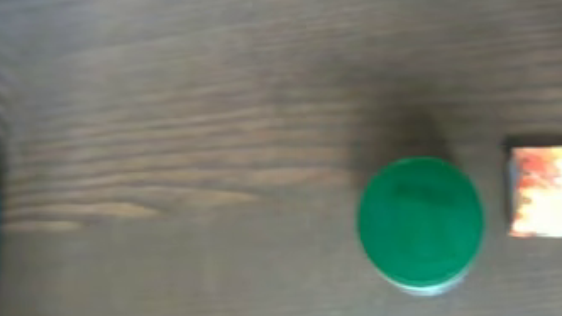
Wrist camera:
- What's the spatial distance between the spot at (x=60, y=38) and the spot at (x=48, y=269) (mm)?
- Best guess: 185 mm.
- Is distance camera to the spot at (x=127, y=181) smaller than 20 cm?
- No
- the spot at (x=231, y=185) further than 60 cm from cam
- No
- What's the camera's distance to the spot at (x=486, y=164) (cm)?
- Looks like 35.1 cm.
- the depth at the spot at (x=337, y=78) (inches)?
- Roughly 15.7 in from the viewpoint.
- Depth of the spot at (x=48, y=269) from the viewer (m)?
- I'd say 0.412 m.
